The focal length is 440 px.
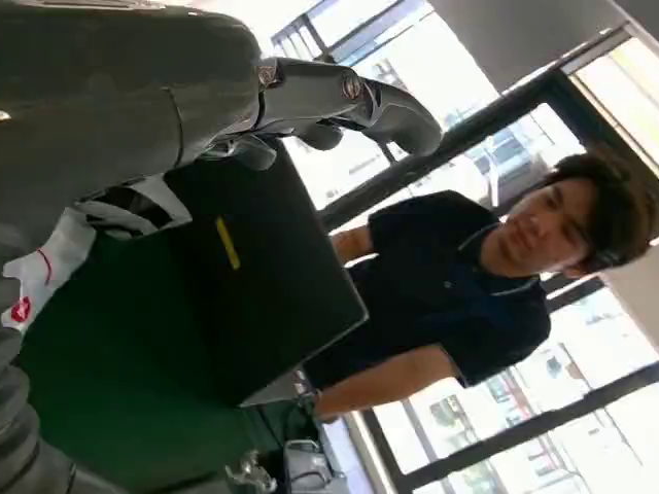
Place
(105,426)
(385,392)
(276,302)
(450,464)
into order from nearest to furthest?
(105,426)
(276,302)
(385,392)
(450,464)

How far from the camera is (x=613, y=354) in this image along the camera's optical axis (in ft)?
7.67

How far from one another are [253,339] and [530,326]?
0.56 meters

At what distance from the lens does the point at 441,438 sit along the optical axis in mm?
2624

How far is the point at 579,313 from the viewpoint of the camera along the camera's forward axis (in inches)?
96.31

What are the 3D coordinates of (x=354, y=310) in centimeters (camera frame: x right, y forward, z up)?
(2.5, 43.1, -6.2)

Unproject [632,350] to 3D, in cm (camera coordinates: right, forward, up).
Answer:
(160.9, 230.3, -55.0)

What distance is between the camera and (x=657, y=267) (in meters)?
1.99

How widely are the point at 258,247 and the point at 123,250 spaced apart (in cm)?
15.5

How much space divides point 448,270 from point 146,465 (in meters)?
0.67

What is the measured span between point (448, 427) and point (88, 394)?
2.63 m

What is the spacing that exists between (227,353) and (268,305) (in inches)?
3.61

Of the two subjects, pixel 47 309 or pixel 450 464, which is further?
pixel 450 464

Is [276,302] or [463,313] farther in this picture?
[463,313]

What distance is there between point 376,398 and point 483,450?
2.10 meters

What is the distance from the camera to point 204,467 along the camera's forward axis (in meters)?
0.43

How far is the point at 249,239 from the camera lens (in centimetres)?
52.2

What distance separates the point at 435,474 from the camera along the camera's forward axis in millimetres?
2624

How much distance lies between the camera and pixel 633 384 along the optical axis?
2271 millimetres

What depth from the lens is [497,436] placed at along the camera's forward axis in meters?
2.50

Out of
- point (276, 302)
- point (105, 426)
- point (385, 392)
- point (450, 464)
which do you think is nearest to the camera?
point (105, 426)

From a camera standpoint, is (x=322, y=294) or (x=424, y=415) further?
(x=424, y=415)

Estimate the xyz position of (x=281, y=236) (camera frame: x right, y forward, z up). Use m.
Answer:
(-0.053, 0.494, 0.012)
